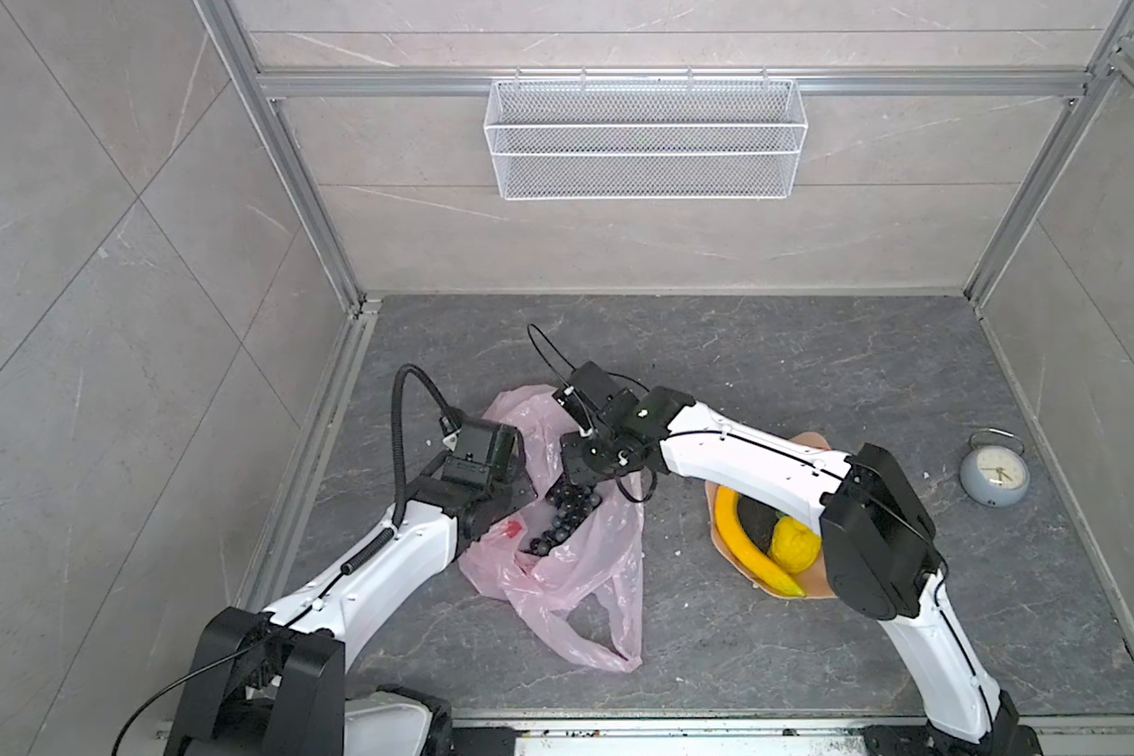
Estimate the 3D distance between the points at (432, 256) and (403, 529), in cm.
73.6
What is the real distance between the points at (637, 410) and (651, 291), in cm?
57.8
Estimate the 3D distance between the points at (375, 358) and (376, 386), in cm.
6.3
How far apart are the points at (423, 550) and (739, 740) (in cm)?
46.4
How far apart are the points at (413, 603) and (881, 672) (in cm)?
60.7
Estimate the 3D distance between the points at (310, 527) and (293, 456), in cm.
17.8
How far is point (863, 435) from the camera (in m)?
1.037
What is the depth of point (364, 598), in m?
0.490
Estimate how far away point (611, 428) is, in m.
0.709
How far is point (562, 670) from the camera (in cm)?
81.7
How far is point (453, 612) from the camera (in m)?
0.863
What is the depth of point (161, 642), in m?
0.779
